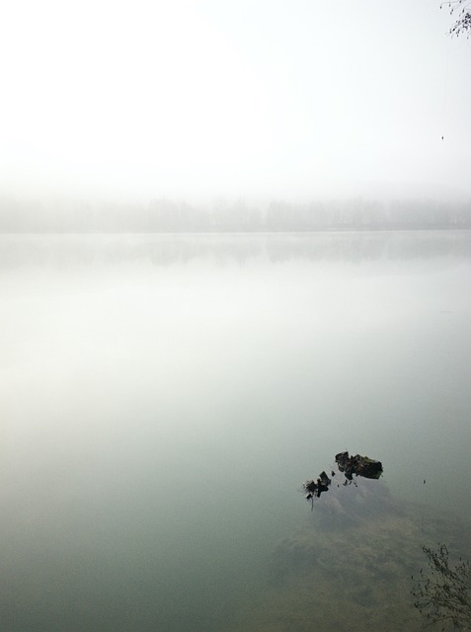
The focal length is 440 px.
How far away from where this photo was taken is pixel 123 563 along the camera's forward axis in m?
6.02

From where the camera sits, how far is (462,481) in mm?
7562

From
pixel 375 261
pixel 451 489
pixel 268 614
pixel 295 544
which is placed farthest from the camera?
pixel 375 261

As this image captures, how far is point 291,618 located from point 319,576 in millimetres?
781

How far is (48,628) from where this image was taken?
16.5ft

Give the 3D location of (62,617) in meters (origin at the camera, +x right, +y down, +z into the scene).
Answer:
(-2.05, 3.59, 5.18)

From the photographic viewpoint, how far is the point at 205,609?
5.24 m

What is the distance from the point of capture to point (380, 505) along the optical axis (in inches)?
277

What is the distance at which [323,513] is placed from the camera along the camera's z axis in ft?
22.7

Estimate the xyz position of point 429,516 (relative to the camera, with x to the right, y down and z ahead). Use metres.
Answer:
(2.95, 3.07, 6.65)

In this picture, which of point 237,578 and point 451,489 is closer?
point 237,578

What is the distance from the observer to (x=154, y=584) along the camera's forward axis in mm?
5637

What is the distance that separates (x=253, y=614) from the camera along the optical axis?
16.8 ft

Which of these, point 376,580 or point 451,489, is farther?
point 451,489

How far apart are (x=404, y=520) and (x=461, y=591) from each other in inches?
56.9

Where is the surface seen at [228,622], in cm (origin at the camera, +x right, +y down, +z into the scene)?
(-8, 354, 502)

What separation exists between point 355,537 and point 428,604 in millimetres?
1322

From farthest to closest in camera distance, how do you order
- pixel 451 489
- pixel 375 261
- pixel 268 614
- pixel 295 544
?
pixel 375 261 > pixel 451 489 > pixel 295 544 > pixel 268 614

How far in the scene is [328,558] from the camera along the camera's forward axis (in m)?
5.94

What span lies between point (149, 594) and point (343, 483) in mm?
3773

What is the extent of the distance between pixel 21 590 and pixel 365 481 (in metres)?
5.52

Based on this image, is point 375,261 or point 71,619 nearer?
point 71,619

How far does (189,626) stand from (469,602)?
10.6 ft
